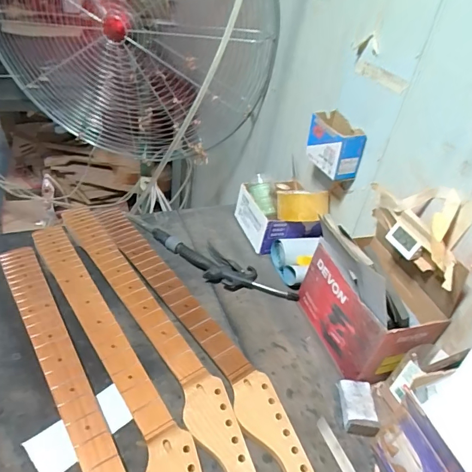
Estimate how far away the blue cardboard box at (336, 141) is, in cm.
76.3
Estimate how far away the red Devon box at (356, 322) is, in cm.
67.3
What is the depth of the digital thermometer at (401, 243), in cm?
61.5
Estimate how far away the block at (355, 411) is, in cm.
60.4
